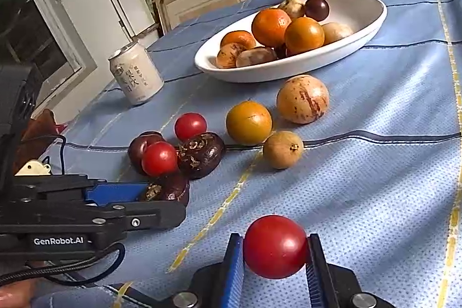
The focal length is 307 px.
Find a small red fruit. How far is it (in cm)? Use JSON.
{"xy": [275, 246], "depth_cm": 11.5}
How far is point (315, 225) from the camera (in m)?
0.169
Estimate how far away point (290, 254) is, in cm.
11.5
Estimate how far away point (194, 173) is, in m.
0.243
